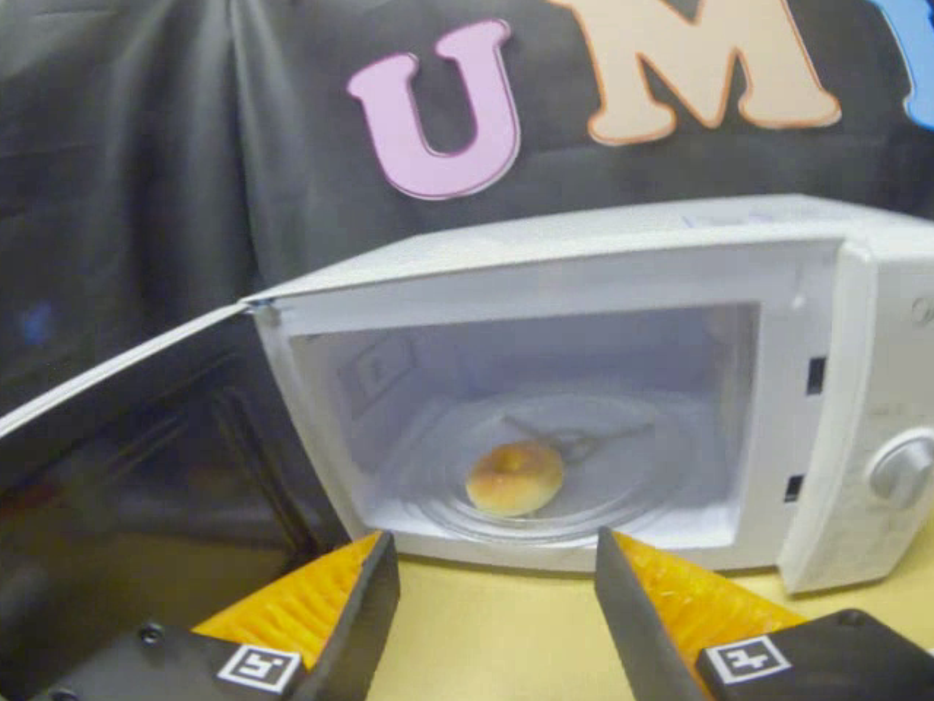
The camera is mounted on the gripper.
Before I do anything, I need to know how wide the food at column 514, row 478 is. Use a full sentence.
A gripper closing on the food at column 514, row 478 needs an opening of about 7.3 cm.

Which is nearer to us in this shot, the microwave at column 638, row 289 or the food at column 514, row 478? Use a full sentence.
Comparing the microwave at column 638, row 289 with the food at column 514, row 478, the nearer to the camera is the microwave.

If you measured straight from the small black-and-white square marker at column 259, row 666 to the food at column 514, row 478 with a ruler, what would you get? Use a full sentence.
Going straight from the small black-and-white square marker at column 259, row 666 to the food at column 514, row 478 covers 28.7 cm.

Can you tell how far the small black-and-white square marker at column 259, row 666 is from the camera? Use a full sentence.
The small black-and-white square marker at column 259, row 666 sits 5.9 cm from the camera.

